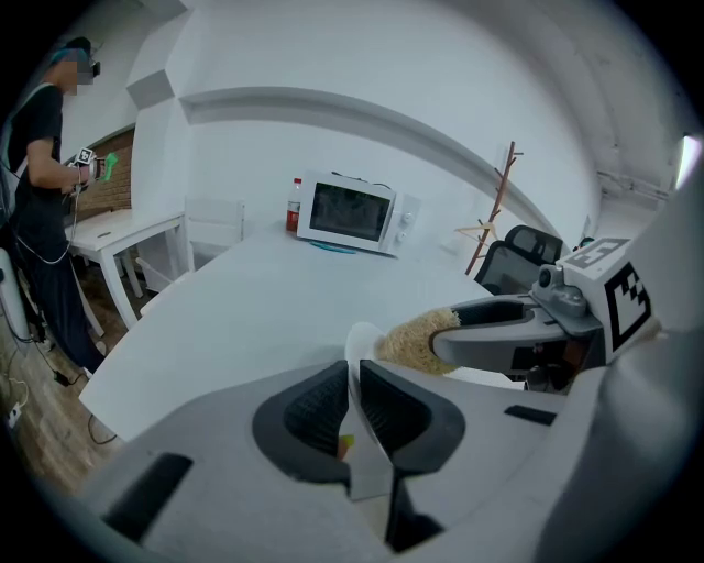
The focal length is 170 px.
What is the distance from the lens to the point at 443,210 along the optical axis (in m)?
1.05

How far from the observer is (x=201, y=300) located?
0.719 feet

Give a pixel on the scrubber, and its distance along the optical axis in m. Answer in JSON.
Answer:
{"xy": [416, 342], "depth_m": 0.133}

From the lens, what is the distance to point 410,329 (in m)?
0.14

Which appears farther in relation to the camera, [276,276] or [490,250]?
[490,250]

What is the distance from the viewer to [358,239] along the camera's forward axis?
2.005ft

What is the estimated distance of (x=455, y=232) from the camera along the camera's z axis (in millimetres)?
1133

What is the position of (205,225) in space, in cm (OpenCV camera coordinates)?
(-73.7, -27.8, 65.3)

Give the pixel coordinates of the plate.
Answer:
[354,387]

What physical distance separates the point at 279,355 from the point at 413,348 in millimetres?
154

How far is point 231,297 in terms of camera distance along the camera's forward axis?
9.82 inches

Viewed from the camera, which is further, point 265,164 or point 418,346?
point 265,164

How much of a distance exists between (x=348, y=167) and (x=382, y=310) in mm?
921

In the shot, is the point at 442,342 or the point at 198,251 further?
the point at 198,251

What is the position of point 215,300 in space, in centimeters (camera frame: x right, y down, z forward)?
(-22.8, 3.3, 23.0)

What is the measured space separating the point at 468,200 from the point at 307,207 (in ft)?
3.89

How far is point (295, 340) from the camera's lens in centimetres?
21.3

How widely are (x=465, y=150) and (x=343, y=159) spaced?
77.7 cm

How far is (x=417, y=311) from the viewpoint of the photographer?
0.35 m
